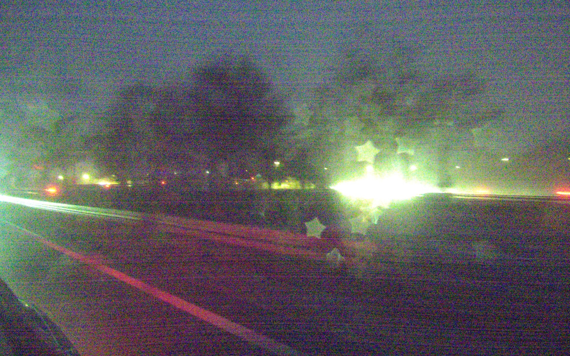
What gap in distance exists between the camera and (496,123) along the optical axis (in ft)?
89.5

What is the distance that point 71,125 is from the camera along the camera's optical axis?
27.7m

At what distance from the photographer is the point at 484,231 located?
28.3 ft

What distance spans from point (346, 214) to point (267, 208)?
5704 millimetres

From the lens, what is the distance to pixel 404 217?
40.7ft

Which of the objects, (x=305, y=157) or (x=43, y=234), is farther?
(x=305, y=157)

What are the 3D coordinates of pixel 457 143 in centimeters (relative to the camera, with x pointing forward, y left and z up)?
(2987, -1784, 330)

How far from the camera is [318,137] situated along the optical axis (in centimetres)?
3368

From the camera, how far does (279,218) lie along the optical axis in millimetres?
12017

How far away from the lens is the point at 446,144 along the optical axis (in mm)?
31283

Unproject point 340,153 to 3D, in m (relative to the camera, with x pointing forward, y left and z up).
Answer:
(32.61, -6.56, 2.48)

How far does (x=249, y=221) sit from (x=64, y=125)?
26407 mm

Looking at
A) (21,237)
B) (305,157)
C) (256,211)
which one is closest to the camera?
(21,237)

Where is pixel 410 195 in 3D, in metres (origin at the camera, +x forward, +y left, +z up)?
(37.33, -16.39, -2.23)

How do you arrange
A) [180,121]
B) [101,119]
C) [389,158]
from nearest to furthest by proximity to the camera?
[180,121], [101,119], [389,158]

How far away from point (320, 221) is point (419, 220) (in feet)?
13.1

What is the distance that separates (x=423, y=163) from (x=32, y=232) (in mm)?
37816

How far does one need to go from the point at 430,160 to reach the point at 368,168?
9793mm

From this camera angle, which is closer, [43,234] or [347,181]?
[43,234]

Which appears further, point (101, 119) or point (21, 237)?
point (101, 119)

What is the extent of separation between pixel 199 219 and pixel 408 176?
32.4m

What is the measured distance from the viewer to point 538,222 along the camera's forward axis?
10.3 meters

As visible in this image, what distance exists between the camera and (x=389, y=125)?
27.0 meters
